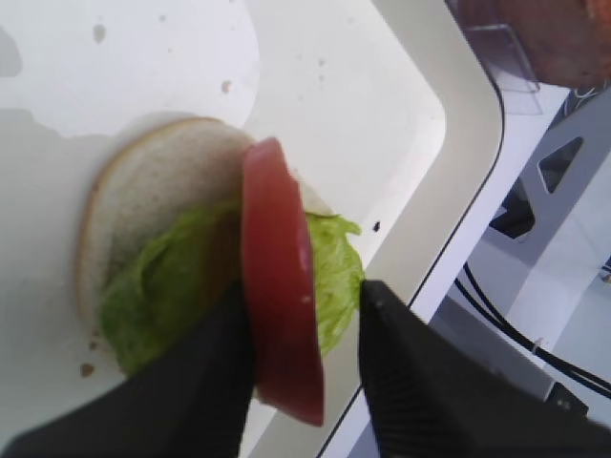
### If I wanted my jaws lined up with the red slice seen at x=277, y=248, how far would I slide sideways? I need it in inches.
left: 0.3 inches

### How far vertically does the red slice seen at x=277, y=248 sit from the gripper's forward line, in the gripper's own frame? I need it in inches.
up: 1.1 inches

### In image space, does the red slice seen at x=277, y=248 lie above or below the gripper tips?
above

